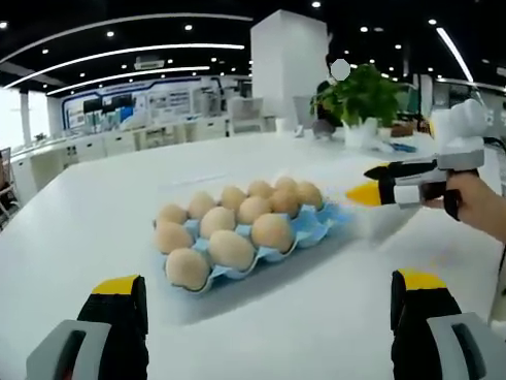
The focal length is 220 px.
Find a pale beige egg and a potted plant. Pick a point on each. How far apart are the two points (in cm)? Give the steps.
Pale beige egg: pixel (271, 228), depth ≈ 21.7 cm
Potted plant: pixel (363, 99), depth ≈ 68.9 cm
Difference in the image plane ≈ 46.9 cm
Depth difference = 68.9 − 21.7 = 47.2 cm
Total distance = √(difference in the image plane² + depth difference²) = √(46.9² + 47.2²) = 66.5 cm
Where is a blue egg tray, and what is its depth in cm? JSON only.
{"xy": [312, 225], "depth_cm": 26.8}
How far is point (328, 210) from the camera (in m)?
0.296
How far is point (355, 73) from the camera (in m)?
0.728
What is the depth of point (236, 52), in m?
5.382
